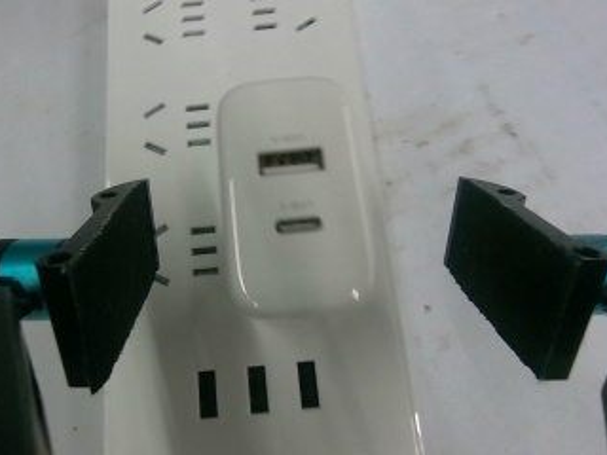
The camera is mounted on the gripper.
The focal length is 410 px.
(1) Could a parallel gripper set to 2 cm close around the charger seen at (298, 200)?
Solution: No
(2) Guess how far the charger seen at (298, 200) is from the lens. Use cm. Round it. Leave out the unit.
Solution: 13
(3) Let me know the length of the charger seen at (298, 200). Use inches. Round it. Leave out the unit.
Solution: 3
